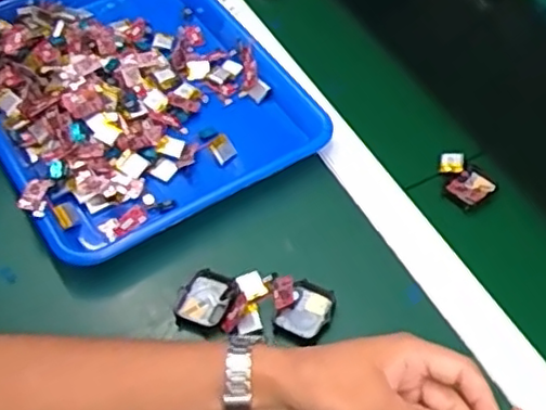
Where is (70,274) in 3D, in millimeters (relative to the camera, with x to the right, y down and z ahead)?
(-153, 53, 542)

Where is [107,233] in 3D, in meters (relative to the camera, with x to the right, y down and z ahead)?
(-0.127, 0.022, 0.545)

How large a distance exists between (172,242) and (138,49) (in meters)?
0.214

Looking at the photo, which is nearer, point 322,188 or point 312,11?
point 322,188

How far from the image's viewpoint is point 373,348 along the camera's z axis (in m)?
0.419

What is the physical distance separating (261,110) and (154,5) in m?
0.220

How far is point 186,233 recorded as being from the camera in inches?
22.27

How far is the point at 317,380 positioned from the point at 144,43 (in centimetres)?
39.6

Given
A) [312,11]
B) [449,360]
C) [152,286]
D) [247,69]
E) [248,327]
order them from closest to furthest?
[449,360], [248,327], [152,286], [247,69], [312,11]

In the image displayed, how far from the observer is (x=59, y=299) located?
53.6 centimetres

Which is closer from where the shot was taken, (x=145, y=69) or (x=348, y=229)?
(x=348, y=229)

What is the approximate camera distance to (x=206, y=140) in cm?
59.8

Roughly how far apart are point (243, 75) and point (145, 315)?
24.4 centimetres

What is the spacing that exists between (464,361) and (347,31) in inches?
16.17

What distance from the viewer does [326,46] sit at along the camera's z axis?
713mm

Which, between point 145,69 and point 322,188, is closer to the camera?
point 322,188

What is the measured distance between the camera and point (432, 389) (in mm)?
420

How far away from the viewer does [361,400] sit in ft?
1.336

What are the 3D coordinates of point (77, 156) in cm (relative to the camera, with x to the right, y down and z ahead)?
(-16.1, -4.0, 58.3)

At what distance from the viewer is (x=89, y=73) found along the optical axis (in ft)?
2.004

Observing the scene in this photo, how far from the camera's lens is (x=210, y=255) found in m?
0.560

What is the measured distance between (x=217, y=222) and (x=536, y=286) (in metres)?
0.267

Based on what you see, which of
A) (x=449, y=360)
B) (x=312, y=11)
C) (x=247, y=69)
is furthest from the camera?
(x=312, y=11)
